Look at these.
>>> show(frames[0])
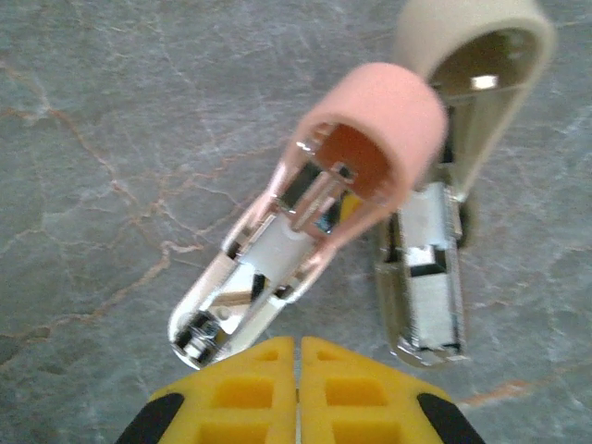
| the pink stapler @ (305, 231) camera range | 0.10m |
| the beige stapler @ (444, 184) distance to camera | 0.10m |
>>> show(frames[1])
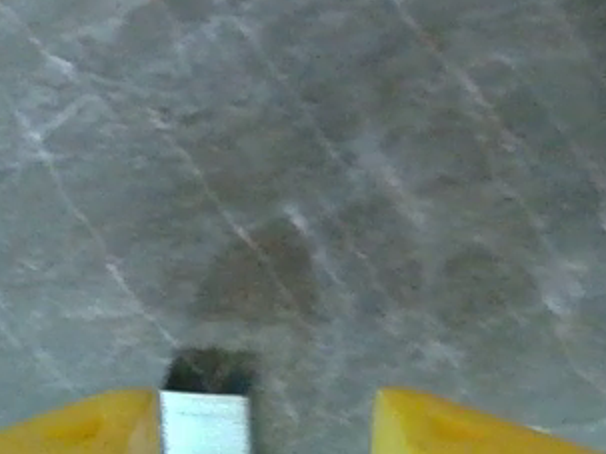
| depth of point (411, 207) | 0.10m |
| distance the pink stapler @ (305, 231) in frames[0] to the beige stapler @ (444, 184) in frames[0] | 0.04m |
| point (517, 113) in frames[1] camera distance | 0.10m |
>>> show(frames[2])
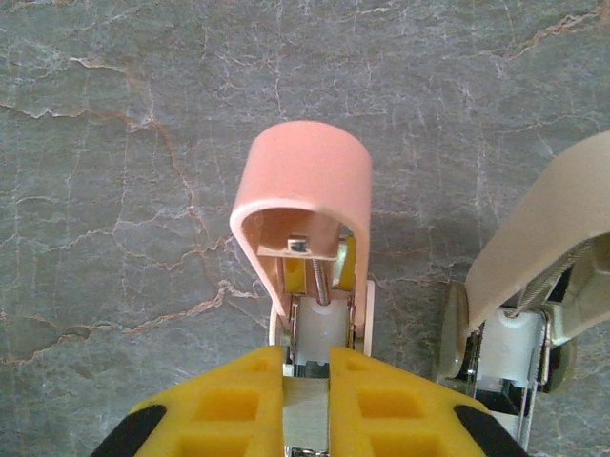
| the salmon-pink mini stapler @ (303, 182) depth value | 0.05m |
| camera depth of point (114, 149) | 0.13m |
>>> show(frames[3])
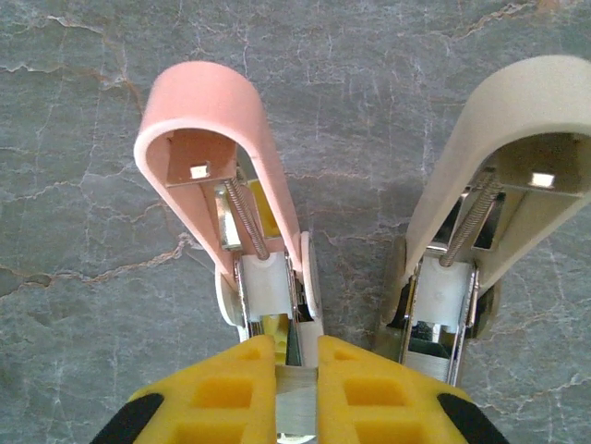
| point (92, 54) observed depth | 0.14m |
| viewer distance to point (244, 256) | 0.10m |
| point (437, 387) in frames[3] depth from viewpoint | 0.07m |
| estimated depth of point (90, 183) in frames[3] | 0.13m |
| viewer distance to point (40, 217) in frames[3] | 0.14m |
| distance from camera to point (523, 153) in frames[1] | 0.10m |
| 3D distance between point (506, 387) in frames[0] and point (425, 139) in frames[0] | 0.11m |
